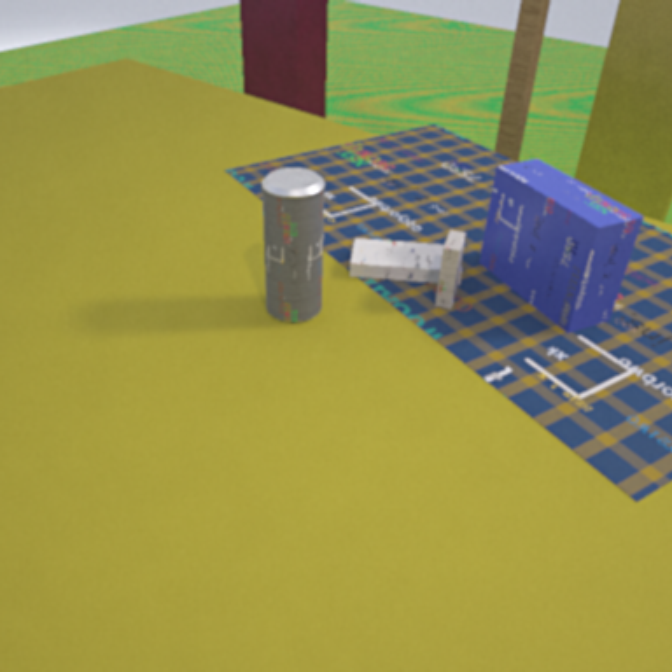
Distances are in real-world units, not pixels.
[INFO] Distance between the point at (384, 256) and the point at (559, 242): 17 cm
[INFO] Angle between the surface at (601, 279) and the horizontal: 90°
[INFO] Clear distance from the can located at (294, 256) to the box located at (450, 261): 11 cm
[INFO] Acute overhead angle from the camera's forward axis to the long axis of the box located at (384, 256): 85°
